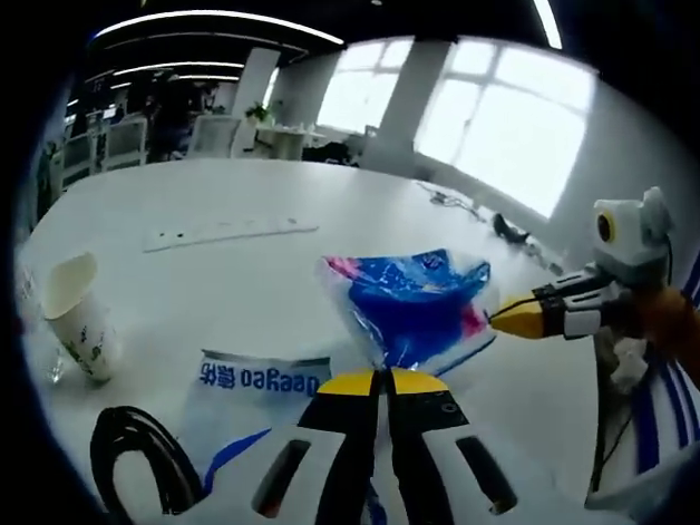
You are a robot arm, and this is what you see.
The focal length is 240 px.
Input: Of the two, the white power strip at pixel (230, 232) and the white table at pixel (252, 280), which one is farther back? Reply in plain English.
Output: Out of the white power strip at pixel (230, 232) and the white table at pixel (252, 280), the one further from the camera is the white power strip.
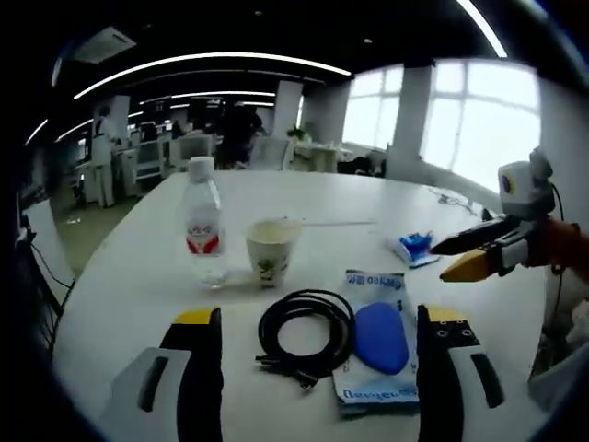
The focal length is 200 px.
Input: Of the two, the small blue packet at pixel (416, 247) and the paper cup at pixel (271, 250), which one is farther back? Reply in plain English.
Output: Out of the small blue packet at pixel (416, 247) and the paper cup at pixel (271, 250), the one further from the camera is the small blue packet.
